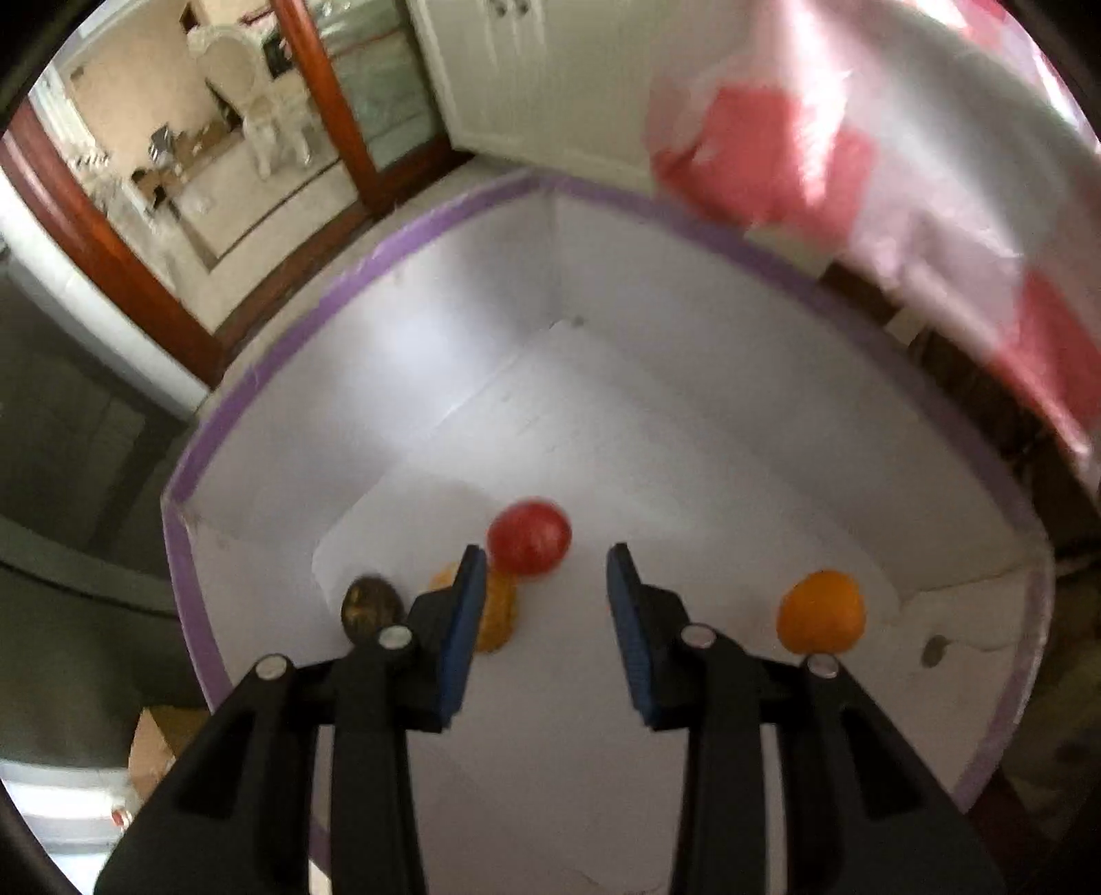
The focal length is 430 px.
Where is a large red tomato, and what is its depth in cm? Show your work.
Location: (529, 539)
Edge pixels: (487, 537), (571, 537)
Apparent span = 571 - 487 = 84 px
True span ≈ 3.7 cm
Depth = focal length · true span / apparent span = 430 · 3.7 / 84 = 18.9 cm
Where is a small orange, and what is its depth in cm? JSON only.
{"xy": [824, 617], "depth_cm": 13.7}
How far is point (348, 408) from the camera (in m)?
0.203
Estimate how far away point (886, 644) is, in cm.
15.9
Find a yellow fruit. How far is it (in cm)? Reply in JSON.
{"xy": [499, 613], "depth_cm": 17.5}
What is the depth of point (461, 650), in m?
0.084
